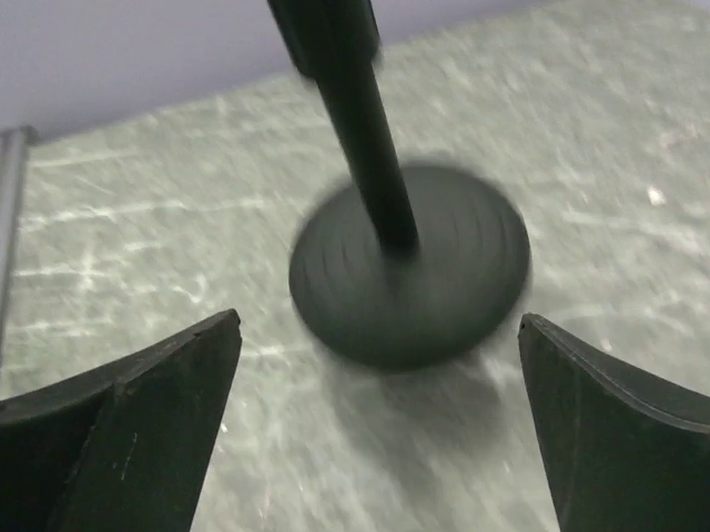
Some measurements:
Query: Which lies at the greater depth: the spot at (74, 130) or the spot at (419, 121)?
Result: spot at (74, 130)
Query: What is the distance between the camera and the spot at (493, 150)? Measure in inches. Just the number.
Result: 14.9
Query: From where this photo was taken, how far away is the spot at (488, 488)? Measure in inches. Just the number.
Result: 8.5
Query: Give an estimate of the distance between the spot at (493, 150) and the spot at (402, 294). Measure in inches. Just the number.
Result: 8.9
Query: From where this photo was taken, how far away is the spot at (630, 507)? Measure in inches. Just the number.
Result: 3.0
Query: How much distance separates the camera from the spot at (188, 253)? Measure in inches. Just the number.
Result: 13.7
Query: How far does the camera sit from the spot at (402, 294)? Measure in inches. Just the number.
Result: 7.9
